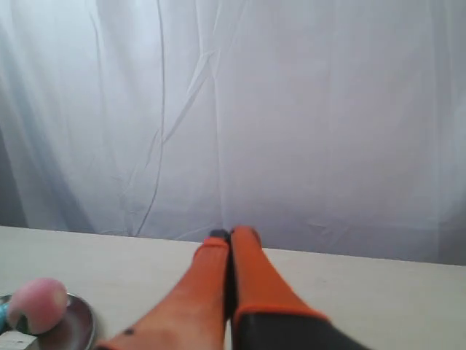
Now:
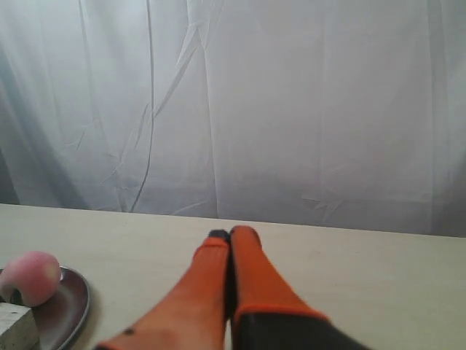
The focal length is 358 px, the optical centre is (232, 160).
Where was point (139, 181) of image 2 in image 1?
[146, 205]
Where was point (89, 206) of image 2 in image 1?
[96, 230]
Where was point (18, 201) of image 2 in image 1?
[27, 225]
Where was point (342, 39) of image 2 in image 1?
[347, 70]
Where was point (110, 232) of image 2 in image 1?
[116, 257]
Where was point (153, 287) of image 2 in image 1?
hidden
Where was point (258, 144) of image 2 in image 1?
[264, 170]
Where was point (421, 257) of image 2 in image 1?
[429, 288]
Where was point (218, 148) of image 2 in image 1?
[225, 173]
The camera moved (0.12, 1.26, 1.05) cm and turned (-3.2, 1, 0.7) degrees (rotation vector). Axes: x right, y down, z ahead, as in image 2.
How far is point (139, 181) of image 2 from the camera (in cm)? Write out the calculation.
Match in image 1: (146, 205)
Lens distortion: small
Corrected for the turn = (146, 205) rotated by (3.2, -1, -0.7) degrees = (140, 186)
Parallax in y = 186 - 181 = 5 px, too small to triangulate
Depth by eye ≈ 96.5 cm
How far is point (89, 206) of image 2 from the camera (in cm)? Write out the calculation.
Match in image 1: (96, 230)
Lens distortion: small
Corrected for the turn = (96, 230) rotated by (3.2, -1, -0.7) degrees = (91, 212)
Parallax in y = 212 - 206 = 6 px, too small to triangulate
Depth by eye ≈ 104.4 cm
